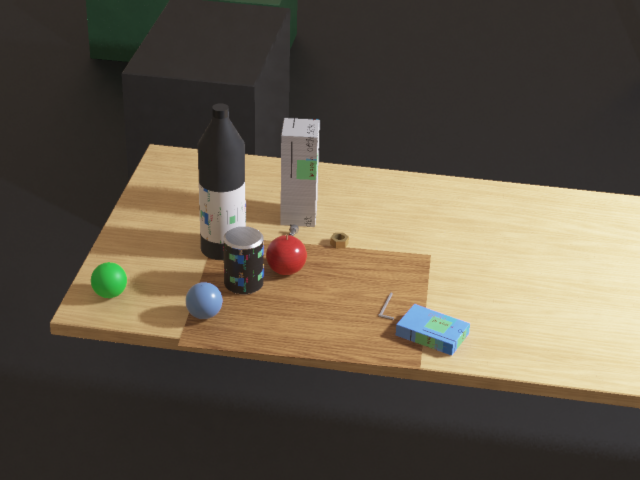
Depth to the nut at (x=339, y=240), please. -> 258 centimeters.
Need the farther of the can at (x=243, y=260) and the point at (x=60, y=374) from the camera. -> The point at (x=60, y=374).
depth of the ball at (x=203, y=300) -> 235 centimeters.
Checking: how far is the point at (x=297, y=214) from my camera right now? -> 264 centimeters.
